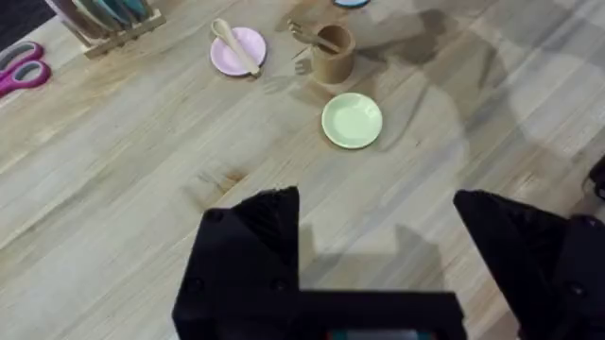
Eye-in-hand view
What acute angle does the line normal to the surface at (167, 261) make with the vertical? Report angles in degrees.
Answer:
Around 0°
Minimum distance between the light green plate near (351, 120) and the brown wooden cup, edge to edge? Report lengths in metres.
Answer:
Around 0.022 metres
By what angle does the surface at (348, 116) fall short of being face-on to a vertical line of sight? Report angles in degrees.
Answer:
Around 2°
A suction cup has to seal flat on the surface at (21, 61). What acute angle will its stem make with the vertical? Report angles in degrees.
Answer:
Around 8°
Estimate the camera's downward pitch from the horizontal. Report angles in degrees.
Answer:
Around 72°
